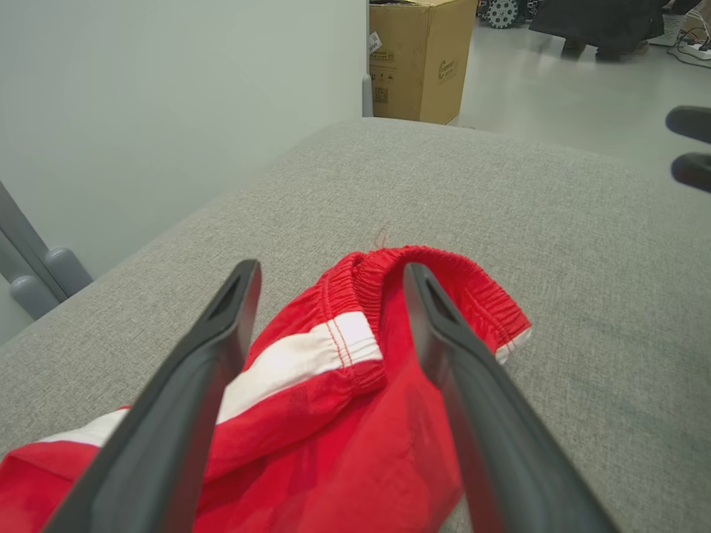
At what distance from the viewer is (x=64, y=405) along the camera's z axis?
0.168 m

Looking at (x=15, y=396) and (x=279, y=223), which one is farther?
(x=279, y=223)

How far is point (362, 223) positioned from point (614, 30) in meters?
1.980

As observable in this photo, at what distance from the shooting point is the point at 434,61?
0.965m

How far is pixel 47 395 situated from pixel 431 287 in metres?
0.205

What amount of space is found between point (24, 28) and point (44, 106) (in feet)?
0.291

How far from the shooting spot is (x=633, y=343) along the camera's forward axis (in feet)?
0.671

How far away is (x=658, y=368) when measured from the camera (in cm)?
19.4

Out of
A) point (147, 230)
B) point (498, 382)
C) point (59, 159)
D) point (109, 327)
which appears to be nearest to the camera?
point (498, 382)

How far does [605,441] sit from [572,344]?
5.1 cm

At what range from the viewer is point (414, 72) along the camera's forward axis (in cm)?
96.3

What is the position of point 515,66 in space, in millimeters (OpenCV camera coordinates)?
(811, -1016, 1858)

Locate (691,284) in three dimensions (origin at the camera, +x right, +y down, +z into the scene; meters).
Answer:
(0.211, 0.011, 0.239)

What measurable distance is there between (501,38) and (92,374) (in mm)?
2677

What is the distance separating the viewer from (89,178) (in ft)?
1.589

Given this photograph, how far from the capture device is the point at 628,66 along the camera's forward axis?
184.3cm

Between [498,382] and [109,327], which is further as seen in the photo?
[109,327]

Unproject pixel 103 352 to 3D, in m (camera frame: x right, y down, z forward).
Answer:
(-0.143, 0.049, 0.192)

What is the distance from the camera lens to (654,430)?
17.1 centimetres

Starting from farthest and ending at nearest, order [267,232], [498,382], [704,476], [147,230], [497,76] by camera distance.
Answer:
[497,76] > [147,230] > [267,232] > [704,476] > [498,382]

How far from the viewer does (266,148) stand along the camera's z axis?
76.5cm

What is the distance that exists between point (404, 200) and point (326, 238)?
79 millimetres

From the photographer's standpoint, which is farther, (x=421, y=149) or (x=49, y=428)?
(x=421, y=149)
